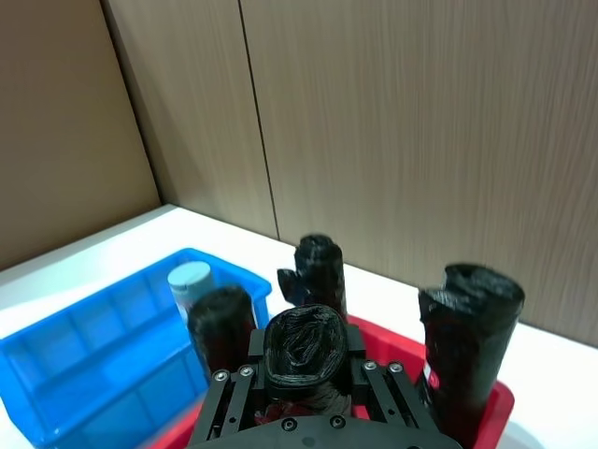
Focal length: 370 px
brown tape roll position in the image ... No brown tape roll in this image.
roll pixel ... (301, 349)
